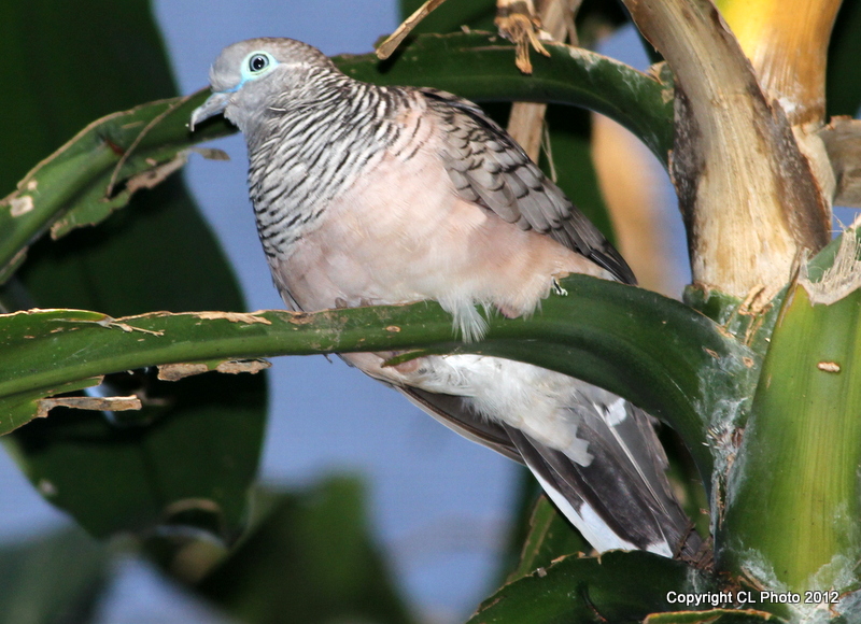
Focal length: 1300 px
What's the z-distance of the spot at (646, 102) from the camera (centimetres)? 31.5 centimetres
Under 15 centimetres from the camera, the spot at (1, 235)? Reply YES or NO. NO
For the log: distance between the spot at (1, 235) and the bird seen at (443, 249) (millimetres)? 116 millimetres
